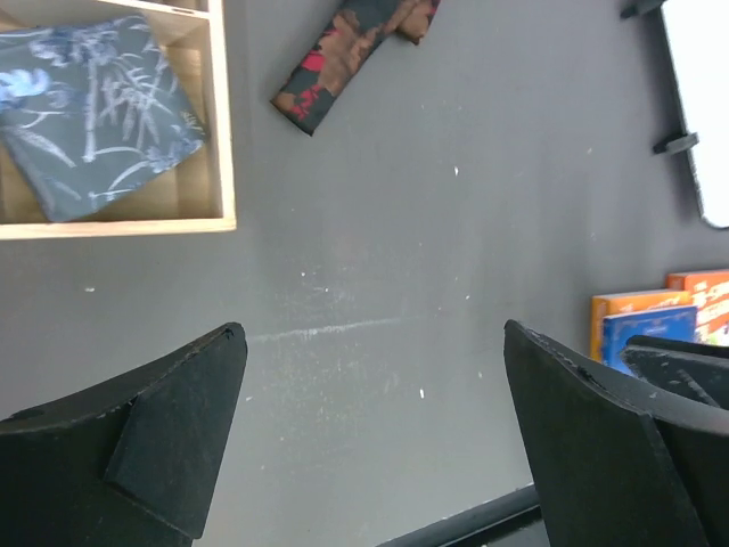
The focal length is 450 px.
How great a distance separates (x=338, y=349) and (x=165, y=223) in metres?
0.15

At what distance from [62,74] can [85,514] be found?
19.3 centimetres

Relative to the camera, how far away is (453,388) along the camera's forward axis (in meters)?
0.38

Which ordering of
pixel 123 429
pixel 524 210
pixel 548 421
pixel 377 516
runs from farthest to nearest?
1. pixel 524 210
2. pixel 377 516
3. pixel 548 421
4. pixel 123 429

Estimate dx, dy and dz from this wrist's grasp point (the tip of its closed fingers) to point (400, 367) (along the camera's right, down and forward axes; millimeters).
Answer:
(23, 56, 209)

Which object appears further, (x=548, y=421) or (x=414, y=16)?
(x=414, y=16)

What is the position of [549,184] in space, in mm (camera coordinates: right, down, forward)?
(170, -86, 422)

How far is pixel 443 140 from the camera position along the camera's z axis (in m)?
0.36

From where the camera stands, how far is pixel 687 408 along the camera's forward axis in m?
0.08

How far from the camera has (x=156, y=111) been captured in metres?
0.22

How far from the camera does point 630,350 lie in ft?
1.03

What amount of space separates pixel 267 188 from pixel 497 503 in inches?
13.93

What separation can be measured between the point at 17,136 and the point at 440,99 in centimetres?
28.2

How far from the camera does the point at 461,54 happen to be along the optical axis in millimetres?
366

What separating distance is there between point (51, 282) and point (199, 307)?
0.266 ft

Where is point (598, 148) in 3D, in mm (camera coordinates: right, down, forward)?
(233, -128, 451)

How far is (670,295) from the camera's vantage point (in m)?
0.48

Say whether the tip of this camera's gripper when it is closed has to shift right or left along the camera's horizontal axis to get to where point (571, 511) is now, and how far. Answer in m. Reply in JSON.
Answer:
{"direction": "right", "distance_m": 0.044}

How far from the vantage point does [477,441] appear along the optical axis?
400 millimetres

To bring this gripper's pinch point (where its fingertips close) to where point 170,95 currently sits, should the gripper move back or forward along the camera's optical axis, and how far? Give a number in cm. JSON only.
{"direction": "forward", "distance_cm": 7.8}

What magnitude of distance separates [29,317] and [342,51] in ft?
0.80

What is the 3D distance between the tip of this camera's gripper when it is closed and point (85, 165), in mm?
156

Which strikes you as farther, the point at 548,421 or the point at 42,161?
the point at 42,161

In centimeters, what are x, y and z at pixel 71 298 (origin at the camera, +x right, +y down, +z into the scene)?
(-17.2, 1.4, 25.3)

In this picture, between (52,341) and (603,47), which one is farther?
(603,47)

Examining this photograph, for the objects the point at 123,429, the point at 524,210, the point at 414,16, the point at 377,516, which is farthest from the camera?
the point at 524,210

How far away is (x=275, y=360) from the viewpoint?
1.020 feet
